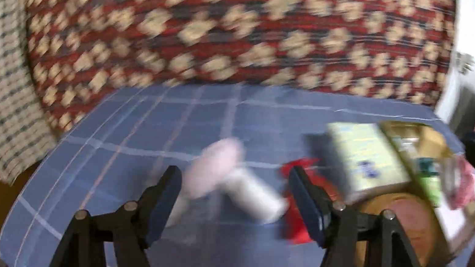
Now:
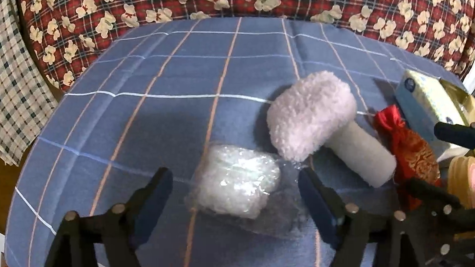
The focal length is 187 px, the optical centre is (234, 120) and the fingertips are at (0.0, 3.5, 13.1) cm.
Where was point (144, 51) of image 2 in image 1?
[124, 113]
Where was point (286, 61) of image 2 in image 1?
[221, 127]
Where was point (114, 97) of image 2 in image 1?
[99, 147]
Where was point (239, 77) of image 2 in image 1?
[184, 140]
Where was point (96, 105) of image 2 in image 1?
[86, 151]
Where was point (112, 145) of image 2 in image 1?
[94, 179]
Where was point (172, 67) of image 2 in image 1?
[142, 128]
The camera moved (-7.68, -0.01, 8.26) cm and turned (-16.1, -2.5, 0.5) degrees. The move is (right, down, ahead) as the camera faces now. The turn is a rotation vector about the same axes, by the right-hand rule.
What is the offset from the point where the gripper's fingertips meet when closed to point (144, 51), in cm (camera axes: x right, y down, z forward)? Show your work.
Match in image 1: (124, 113)
Lens distortion: too large to triangulate
Depth ≈ 28.0 cm
Right of the camera ≈ -15.6 cm
Down from the camera ≈ -11.8 cm
Offset = (right, down, depth) - fingertips = (-15.6, -11.8, 28.0) - (0.0, 3.5, 13.1) = (-15.6, -15.3, 14.9) cm
Between the fingers? no
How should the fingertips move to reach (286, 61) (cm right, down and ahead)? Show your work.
Match in image 1: (221, 127)
Lens distortion: small
Corrected for the turn = (221, 127) rotated by (16.1, 2.5, -0.5) degrees = (229, 74)
Parallax in x = 229 - 286 = -57 px
Pixels from centre = 229 - 234 = -5 px
Depth = (focal length × move right - pixels from centre × move ahead) / parallax = (187 × (-7.68) - (-5) × 8.26) / (-57) = (-1436.16 - (-41.3)) / (-57) = -1394.86 / (-57) = 24.5 cm
Right of the camera ≈ 7.3 cm
Down from the camera ≈ -8.3 cm
Offset = (right, down, depth) - fingertips = (7.3, -8.3, 24.5) - (0.0, 3.5, 13.1) = (7.3, -11.8, 11.4) cm
Between the fingers? no
